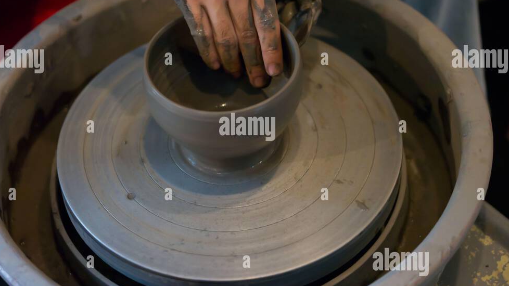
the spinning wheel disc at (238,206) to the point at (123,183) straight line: 10.4 cm
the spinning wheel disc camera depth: 82.6 cm
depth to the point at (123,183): 84.7 cm
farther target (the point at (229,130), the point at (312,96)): the point at (312,96)
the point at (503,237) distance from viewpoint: 88.7 cm
